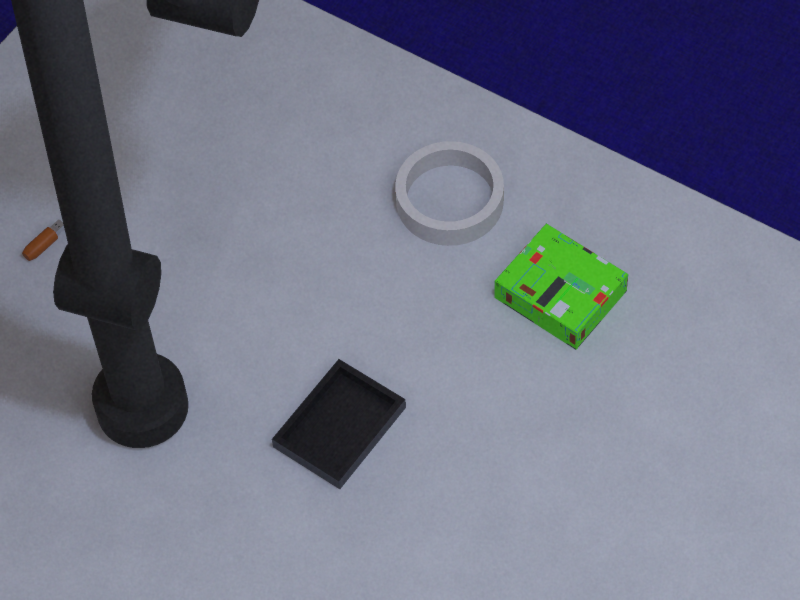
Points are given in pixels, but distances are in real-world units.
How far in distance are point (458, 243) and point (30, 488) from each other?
419mm

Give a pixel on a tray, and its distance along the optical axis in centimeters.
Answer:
(339, 423), 177.6 centimeters

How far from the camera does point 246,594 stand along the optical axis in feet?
5.581

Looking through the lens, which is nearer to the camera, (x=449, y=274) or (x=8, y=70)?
(x=449, y=274)

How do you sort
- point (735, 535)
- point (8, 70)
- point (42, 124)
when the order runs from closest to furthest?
1. point (42, 124)
2. point (735, 535)
3. point (8, 70)

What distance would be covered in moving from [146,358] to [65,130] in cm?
29.6

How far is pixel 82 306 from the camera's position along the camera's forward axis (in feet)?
5.282

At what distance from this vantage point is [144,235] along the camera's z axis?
1885 millimetres

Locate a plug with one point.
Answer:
(43, 241)

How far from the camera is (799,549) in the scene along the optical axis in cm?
170.5

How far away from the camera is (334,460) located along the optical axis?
1.758 metres

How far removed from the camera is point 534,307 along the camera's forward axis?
1.802 metres

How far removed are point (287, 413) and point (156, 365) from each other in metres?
0.126

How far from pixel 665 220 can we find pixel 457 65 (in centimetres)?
96.1

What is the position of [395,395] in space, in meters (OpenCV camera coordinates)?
(-0.004, 0.078, 1.775)

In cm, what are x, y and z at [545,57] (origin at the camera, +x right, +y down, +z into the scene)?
(18.8, -31.3, 279.5)

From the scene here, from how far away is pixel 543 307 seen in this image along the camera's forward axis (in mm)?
1798

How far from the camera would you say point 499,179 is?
6.148 feet
